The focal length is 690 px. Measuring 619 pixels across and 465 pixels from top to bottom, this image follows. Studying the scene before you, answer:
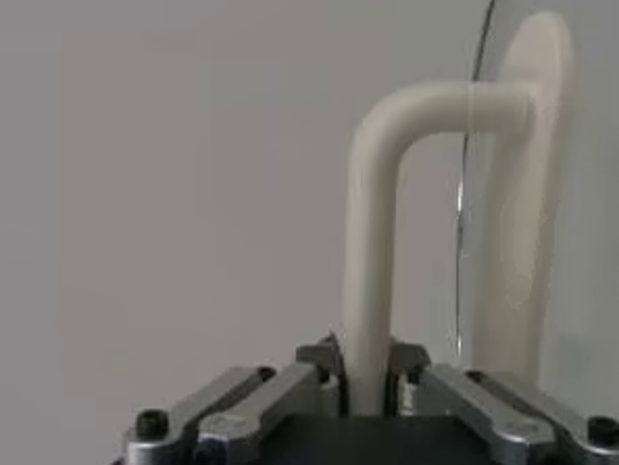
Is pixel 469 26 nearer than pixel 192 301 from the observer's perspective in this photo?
Yes

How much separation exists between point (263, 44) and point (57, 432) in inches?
15.77

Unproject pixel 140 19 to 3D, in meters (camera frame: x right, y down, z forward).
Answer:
(-0.129, -0.163, 0.521)

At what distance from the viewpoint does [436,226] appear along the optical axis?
0.559m

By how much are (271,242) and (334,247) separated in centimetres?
5.2

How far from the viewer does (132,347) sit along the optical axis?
0.617 metres

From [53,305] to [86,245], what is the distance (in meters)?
0.065

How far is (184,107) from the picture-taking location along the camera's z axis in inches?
21.56

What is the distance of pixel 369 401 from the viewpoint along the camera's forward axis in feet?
0.715

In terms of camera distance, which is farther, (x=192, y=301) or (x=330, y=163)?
(x=192, y=301)

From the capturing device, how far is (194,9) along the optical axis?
522 mm

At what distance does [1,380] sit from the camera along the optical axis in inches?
24.85

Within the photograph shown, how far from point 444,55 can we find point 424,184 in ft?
0.339

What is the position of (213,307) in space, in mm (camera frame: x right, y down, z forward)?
(-82, 63, 598)

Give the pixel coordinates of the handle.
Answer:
(382, 247)

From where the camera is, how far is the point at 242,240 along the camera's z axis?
1.897 feet

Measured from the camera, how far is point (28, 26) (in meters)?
0.521

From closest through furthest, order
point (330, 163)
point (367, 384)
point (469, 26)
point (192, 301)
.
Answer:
point (367, 384)
point (469, 26)
point (330, 163)
point (192, 301)
